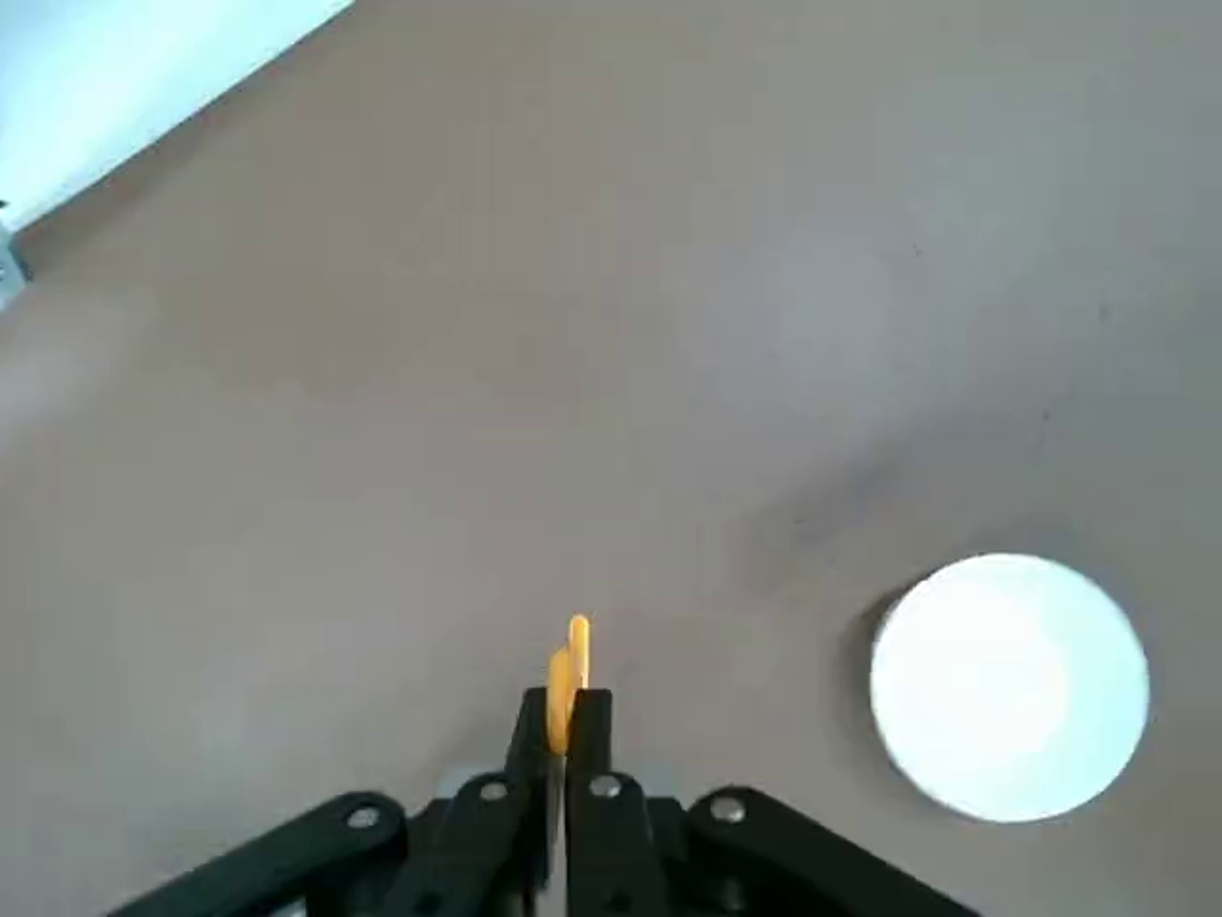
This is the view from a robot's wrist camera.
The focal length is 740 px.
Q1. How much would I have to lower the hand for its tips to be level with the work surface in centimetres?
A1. 24.2 cm

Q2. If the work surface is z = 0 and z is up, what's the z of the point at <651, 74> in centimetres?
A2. 0.0 cm

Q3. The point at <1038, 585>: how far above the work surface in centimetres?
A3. 3.6 cm

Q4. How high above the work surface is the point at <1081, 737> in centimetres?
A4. 3.0 cm

